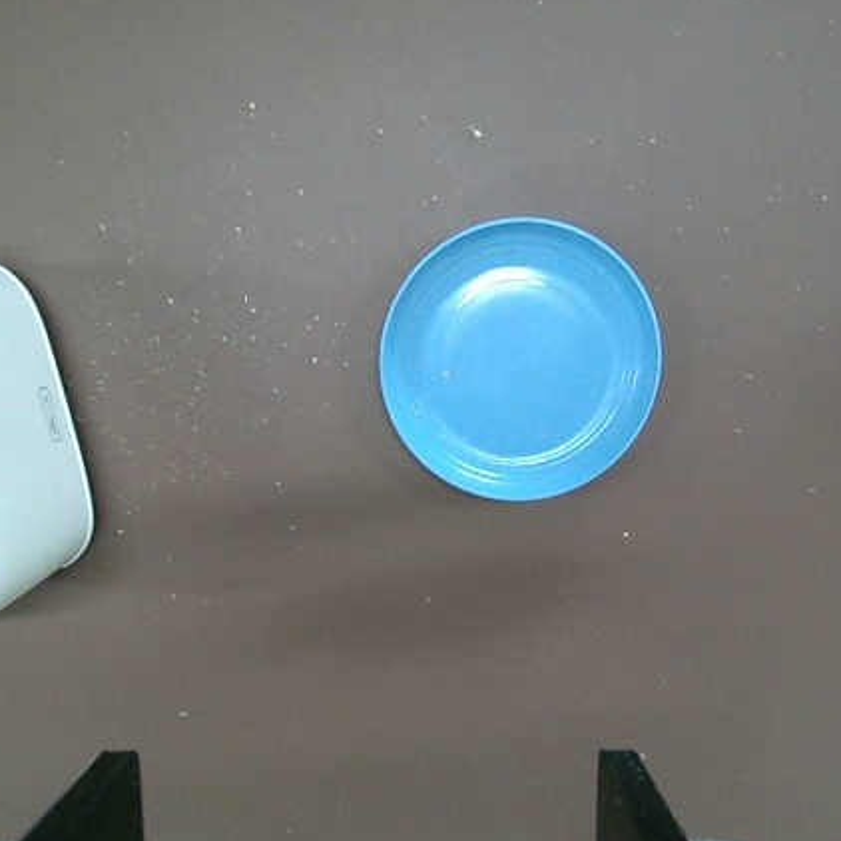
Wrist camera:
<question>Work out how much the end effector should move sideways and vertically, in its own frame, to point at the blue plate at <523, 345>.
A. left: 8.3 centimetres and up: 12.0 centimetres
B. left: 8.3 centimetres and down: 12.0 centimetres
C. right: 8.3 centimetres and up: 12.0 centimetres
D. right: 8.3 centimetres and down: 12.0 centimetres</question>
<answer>C.</answer>
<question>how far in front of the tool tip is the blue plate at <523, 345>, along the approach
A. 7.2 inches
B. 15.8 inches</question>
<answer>B.</answer>
